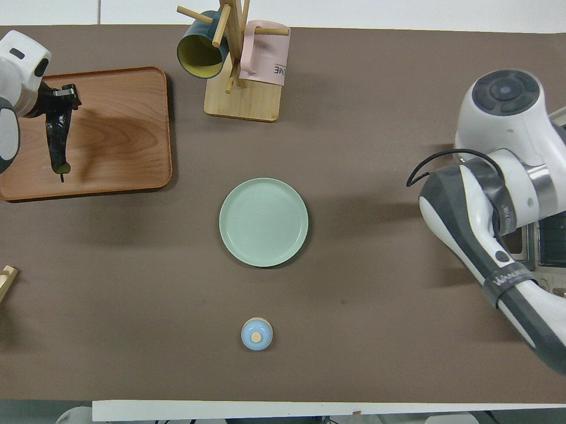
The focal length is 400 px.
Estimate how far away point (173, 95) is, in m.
0.88
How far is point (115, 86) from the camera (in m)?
0.87
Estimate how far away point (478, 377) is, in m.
0.82
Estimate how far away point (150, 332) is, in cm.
83.3
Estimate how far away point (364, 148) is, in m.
0.87
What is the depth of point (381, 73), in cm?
88.1
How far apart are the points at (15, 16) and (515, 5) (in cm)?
110.7
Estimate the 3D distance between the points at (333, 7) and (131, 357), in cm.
86.2
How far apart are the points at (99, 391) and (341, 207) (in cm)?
61.8
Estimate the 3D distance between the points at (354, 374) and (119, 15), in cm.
91.6
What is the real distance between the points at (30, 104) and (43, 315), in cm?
44.0
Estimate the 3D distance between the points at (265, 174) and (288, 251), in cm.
17.0
